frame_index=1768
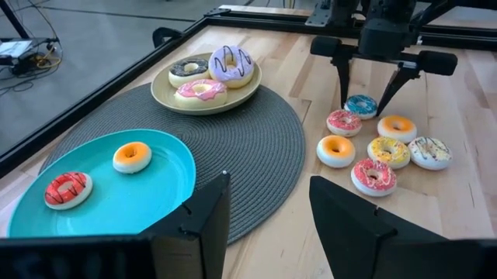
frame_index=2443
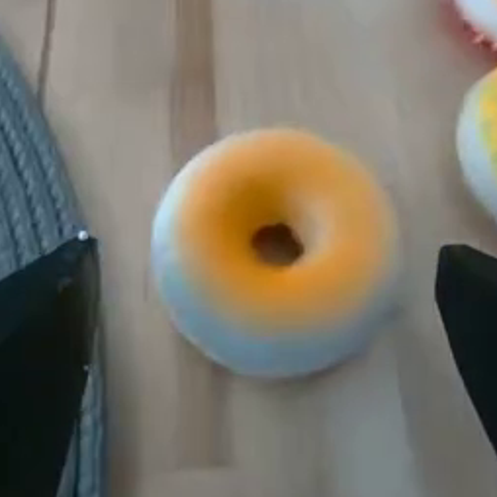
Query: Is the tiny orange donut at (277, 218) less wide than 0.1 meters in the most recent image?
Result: yes
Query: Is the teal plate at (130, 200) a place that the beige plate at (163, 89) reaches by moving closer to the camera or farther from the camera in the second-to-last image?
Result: closer
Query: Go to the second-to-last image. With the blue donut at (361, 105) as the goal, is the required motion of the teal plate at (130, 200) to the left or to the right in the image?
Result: right
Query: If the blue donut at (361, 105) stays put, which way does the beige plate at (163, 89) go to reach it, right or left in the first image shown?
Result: right
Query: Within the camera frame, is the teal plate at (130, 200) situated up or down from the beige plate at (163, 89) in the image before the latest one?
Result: down
